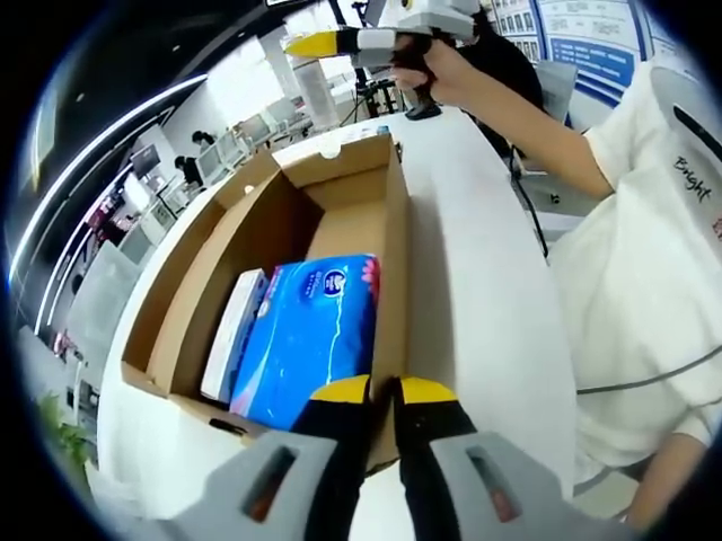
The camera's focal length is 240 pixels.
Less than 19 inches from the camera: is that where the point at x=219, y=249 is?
yes
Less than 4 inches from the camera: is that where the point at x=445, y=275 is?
no
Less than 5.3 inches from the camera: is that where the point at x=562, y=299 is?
no
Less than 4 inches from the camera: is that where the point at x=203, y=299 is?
no
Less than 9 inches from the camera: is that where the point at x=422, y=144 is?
no
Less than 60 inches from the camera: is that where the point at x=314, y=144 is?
yes
